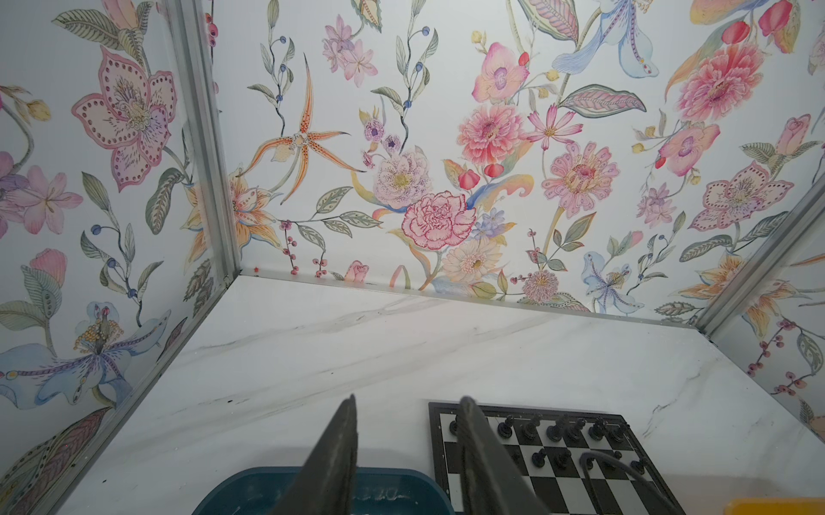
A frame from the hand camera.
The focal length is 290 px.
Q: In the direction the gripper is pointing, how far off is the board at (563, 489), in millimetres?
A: Approx. 135 mm.
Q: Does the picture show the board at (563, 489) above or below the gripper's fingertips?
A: In the picture, the board at (563, 489) is below the gripper's fingertips.
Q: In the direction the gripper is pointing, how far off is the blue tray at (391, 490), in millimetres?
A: Approx. 111 mm.
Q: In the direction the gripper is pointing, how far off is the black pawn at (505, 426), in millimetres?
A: Approx. 197 mm.
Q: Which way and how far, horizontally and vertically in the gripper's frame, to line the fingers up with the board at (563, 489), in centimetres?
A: You'd move 19.6 cm right and 32.4 cm down.
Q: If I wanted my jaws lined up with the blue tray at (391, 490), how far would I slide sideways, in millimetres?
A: Around 16 mm left.
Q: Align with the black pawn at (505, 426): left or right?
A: Right!
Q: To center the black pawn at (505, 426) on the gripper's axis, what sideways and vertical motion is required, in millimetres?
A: Move 140 mm right and 301 mm down.
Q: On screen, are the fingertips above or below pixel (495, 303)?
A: In the picture, the fingertips are below pixel (495, 303).
